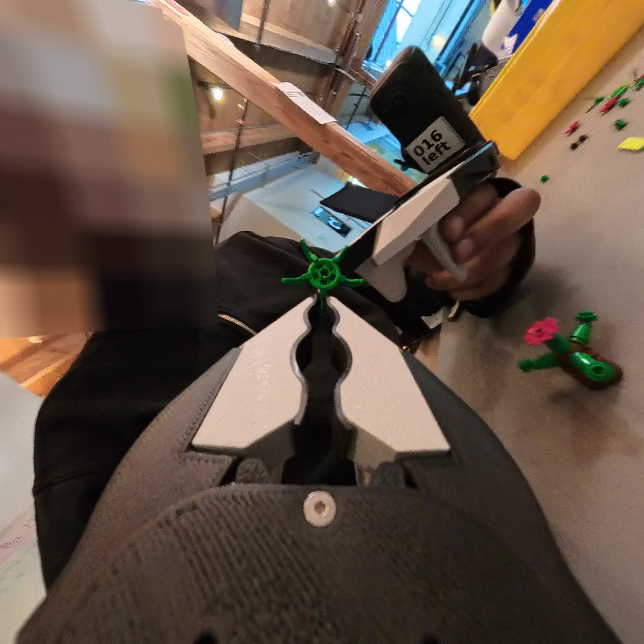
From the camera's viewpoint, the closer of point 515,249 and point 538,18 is point 515,249.
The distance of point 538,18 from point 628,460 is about 2275 millimeters.
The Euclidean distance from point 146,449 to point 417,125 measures 264 millimeters.
